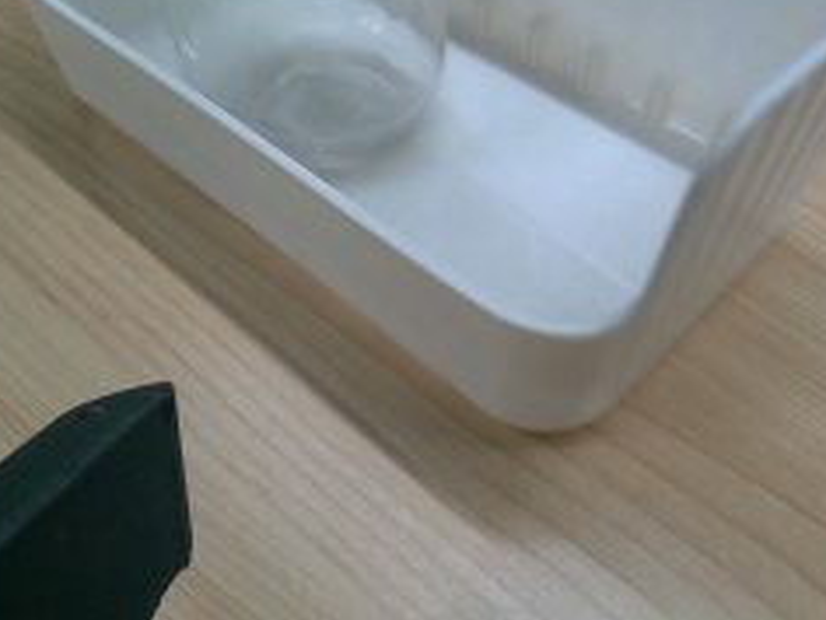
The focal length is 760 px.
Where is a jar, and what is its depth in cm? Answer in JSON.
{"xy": [309, 29], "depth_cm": 19.0}
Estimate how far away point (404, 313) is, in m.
0.173
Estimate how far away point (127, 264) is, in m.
0.216
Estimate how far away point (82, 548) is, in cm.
7.0
